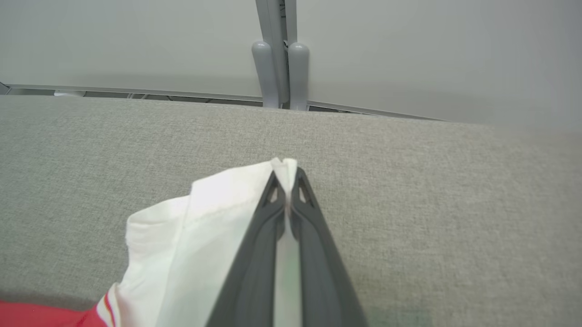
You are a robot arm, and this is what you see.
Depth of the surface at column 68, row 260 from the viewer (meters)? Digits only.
0.138

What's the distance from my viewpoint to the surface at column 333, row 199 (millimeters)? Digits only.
152

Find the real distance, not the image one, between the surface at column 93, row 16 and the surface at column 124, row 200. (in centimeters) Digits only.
46.1

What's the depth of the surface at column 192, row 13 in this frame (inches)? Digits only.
14.6

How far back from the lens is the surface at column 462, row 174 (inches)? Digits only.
6.3

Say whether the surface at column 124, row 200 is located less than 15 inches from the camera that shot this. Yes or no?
yes

